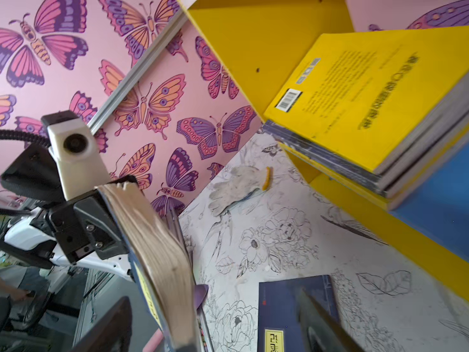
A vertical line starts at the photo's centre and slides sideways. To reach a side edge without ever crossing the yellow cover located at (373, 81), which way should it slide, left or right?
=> left
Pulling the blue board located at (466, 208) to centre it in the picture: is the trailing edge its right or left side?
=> right
